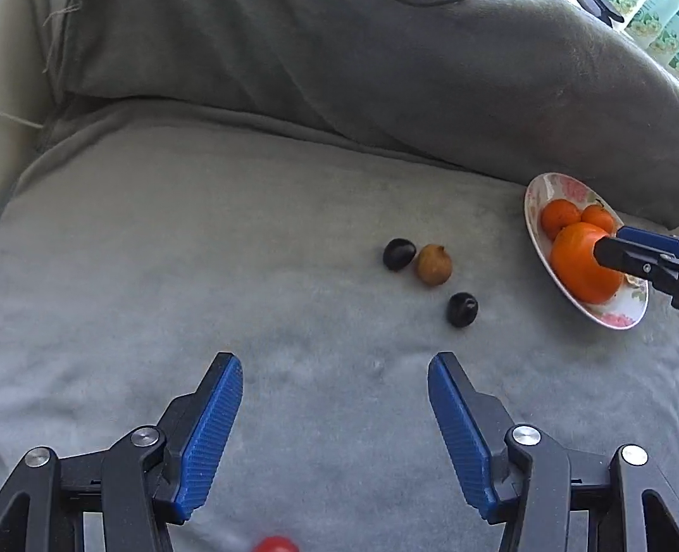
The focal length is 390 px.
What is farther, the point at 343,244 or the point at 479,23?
the point at 343,244

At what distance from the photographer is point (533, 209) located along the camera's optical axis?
331mm

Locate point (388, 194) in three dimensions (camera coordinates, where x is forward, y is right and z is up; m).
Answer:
(0.320, 0.041, 0.068)

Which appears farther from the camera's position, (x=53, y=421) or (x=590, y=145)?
(x=590, y=145)

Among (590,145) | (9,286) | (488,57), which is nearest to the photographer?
(9,286)

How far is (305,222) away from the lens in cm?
28.6

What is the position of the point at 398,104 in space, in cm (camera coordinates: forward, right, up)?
(29.5, 4.9, 14.0)

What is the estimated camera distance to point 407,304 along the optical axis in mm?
274

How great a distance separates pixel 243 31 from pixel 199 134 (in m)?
0.10

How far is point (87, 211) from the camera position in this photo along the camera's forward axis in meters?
0.24

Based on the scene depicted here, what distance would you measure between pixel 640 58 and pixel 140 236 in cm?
45.1

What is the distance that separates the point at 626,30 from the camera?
35.6cm

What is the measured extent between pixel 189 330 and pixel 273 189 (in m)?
0.13

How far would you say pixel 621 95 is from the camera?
0.26 metres

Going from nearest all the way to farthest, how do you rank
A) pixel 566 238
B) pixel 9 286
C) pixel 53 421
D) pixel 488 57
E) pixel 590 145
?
1. pixel 53 421
2. pixel 9 286
3. pixel 488 57
4. pixel 566 238
5. pixel 590 145

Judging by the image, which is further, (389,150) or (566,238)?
(389,150)

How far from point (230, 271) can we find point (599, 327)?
33.1 centimetres

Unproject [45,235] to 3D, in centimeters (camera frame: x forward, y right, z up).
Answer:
(22.2, -21.2, 2.6)

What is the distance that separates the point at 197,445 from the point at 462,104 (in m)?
0.30

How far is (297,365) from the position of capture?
0.767 feet

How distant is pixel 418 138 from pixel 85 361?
314 millimetres

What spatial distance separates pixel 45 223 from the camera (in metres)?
0.23

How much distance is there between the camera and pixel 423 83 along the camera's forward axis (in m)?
0.27
